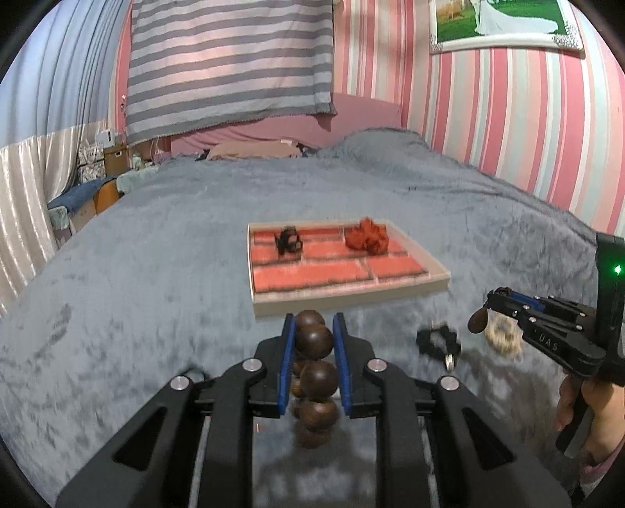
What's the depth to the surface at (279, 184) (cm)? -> ~90.2 cm
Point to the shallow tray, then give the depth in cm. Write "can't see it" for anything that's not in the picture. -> (410, 291), 35.8 cm
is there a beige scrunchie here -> yes
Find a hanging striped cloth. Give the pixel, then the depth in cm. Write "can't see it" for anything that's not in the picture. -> (231, 66), 134.1 cm
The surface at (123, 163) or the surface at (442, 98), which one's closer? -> the surface at (442, 98)
